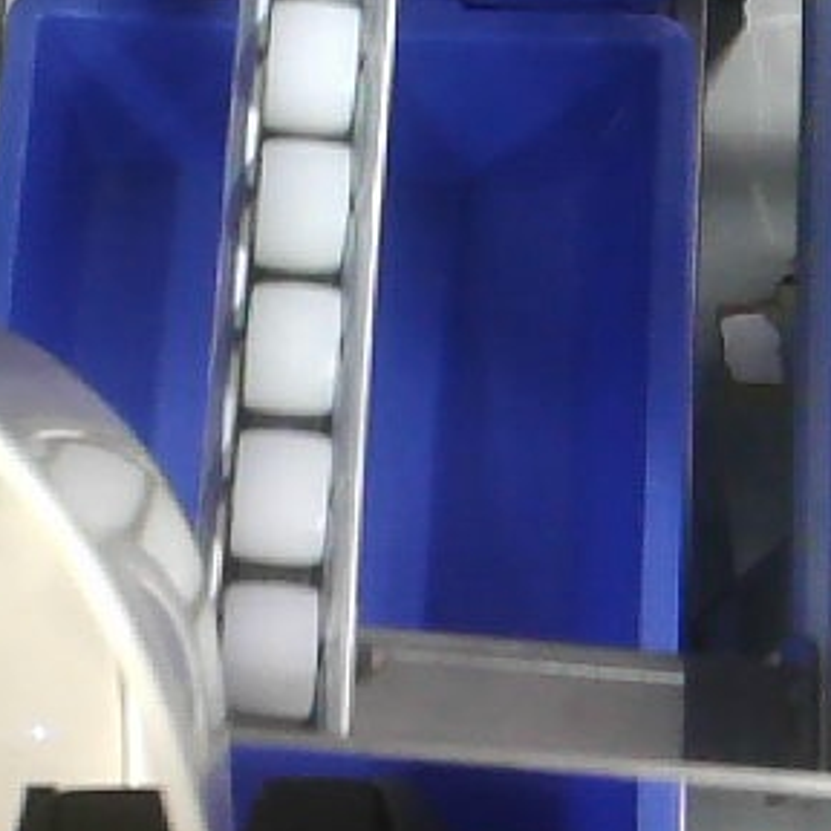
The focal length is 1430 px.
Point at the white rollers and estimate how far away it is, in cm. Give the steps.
Location: (292, 229)
Endpoints: (228, 279), (346, 288)
Span in the image = sqrt((346 - 228)^2 + (288 - 279)^2) = 118 px
Physical span: about 2.8 cm
Depth = focal length * physical span / span in the image = 1430 * 2.8 / 118 = 33.9 cm
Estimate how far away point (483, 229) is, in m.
0.87
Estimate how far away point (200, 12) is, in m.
0.74
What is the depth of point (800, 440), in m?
0.36
